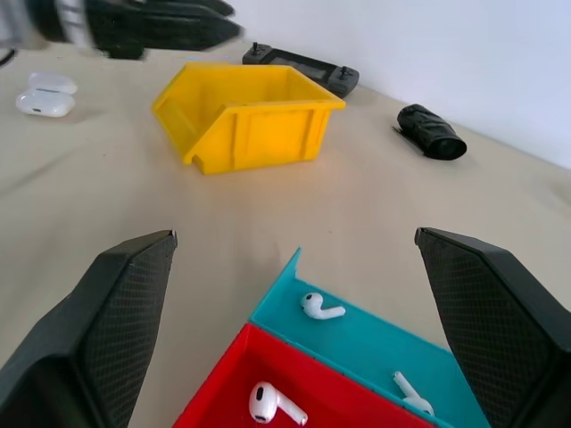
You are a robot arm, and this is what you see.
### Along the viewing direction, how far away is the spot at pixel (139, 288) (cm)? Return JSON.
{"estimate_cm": 7.5}

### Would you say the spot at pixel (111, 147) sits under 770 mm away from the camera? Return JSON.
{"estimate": true}

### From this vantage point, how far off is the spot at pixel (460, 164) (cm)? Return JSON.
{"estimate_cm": 49.9}

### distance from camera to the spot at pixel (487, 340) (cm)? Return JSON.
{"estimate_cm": 7.0}

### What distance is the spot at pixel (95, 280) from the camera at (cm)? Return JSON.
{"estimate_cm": 6.8}

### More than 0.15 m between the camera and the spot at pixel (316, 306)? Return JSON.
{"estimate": true}

